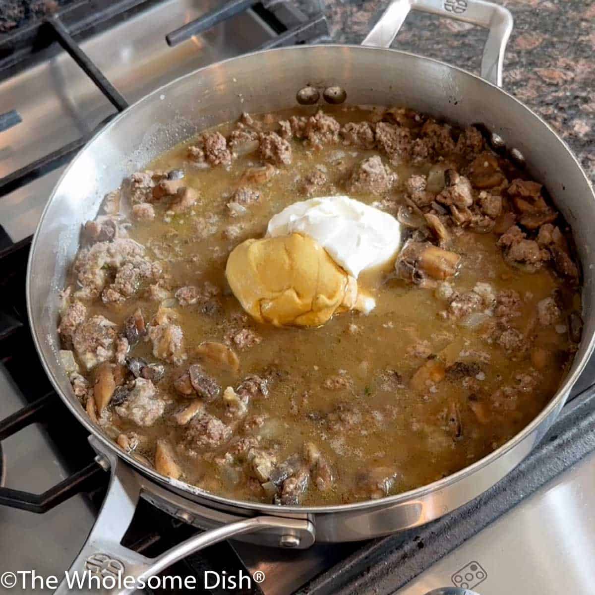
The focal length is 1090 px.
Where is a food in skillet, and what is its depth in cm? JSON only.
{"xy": [333, 335], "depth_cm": 57.7}
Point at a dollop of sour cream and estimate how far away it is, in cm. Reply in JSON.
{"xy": [342, 231], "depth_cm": 58.5}
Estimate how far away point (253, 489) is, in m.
0.533
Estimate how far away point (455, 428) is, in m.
0.543
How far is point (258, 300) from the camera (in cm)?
57.7
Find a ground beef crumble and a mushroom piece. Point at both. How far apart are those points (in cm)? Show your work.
Ground beef crumble: at (372, 177), depth ≈ 62.5 cm
Mushroom piece: at (426, 262), depth ≈ 59.2 cm
Gap in the image plane ≈ 5.7 cm
Depth gap = 62.5 - 59.2 = 3.3 cm
Straight-line distance = sqrt(gap in the image plane^2 + depth gap^2) = sqrt(5.7^2 + 3.3^2) = 6.6 cm
